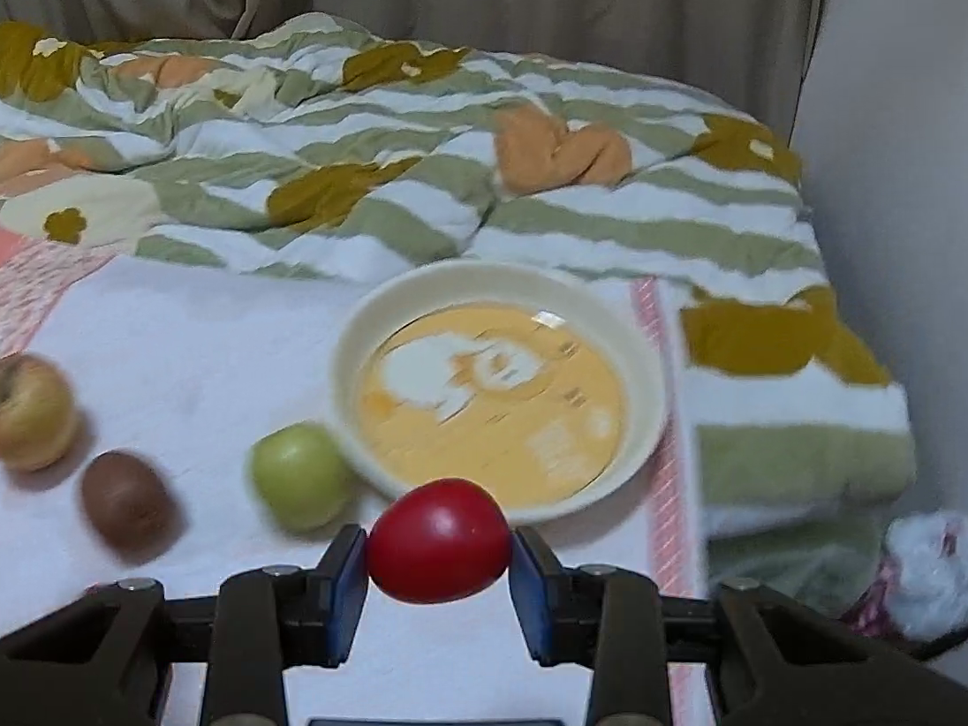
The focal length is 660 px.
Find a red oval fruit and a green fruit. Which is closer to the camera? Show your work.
Red oval fruit: at (442, 541), depth ≈ 13.3 cm
Green fruit: at (299, 473), depth ≈ 32.2 cm
Depths: 13.3 < 32.2
Closer to the camera: red oval fruit
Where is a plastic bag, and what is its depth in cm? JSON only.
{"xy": [937, 553], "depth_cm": 58.9}
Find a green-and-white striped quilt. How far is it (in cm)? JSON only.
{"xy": [314, 147], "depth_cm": 96.8}
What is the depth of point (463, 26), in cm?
134.2
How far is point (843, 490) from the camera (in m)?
0.51
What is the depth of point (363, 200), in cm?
78.7
